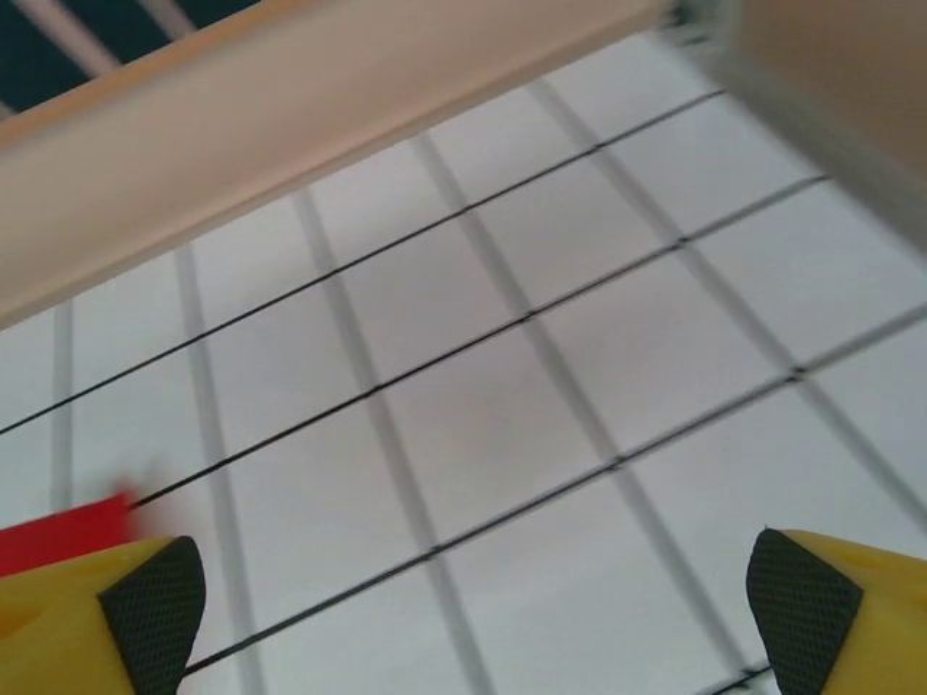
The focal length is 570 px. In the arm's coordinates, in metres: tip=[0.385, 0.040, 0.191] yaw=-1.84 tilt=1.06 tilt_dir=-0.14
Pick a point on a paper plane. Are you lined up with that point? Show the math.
Paper plane: at (60, 530)
Where the gripper would land, going straight down: (574, 666)
Gap right in the picture ≈ -0.276 m
Gap up in the picture ≈ 0.072 m
Picture right, in the arm's axes = (cos(yaw), sin(yaw)) = (cos(-1.84), sin(-1.84)) = (-0.266, -0.964)
Picture up, in the arm's axes = (-sin(yaw), cos(yaw)) = (0.964, -0.266)
Move = gap right · picture right + gap up · picture up = -0.276 · (-0.266, -0.964) + 0.072 · (0.964, -0.266) = (0.143, 0.247) m
Target = tip + move = (0.385, 0.040) + (0.143, 0.247) = (0.528, 0.287) m
Distance to move = √(0.143² + 0.247²) = 0.285 m
Lined up (within 0.02 m)? 0.285 ≥ 0.02, so no
